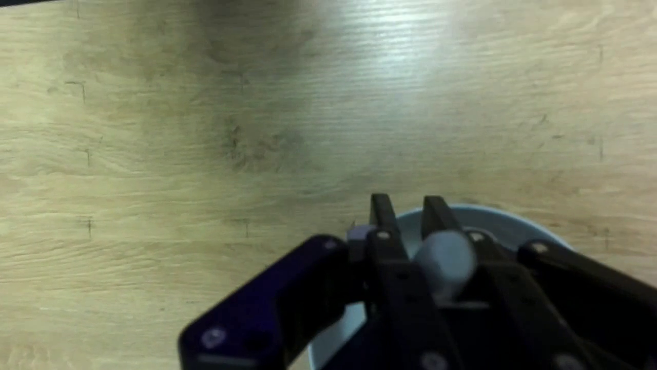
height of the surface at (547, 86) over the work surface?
0.000 m
